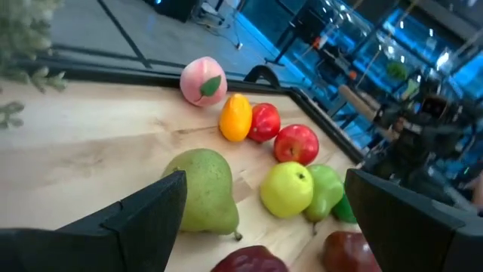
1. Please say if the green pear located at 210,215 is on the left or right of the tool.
Left.
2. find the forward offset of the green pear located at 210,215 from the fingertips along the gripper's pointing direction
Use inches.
3.2 inches.
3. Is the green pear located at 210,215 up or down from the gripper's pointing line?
Down.
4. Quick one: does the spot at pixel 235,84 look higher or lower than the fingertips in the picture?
Higher.
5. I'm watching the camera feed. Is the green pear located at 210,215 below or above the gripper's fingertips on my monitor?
Below.
